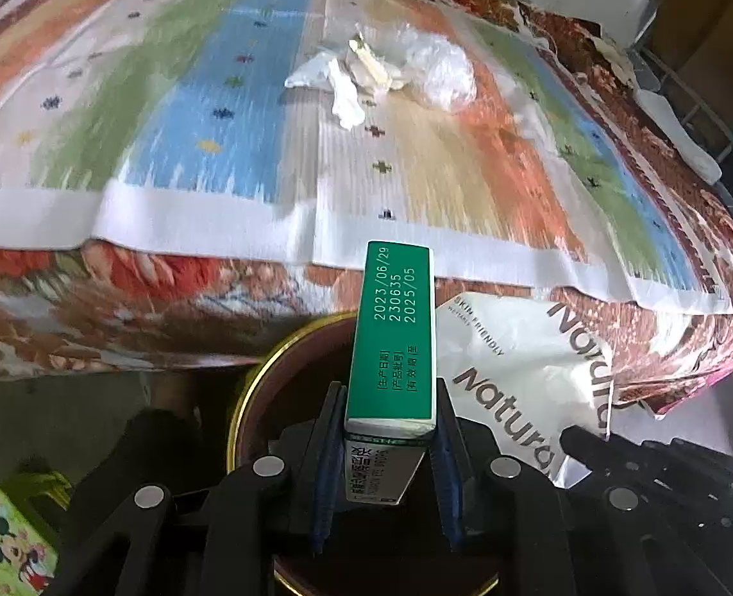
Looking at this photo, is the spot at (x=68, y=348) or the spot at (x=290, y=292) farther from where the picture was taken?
spot at (x=68, y=348)
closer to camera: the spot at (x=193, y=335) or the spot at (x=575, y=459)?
spot at (x=575, y=459)
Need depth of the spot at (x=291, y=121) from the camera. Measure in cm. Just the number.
33.1
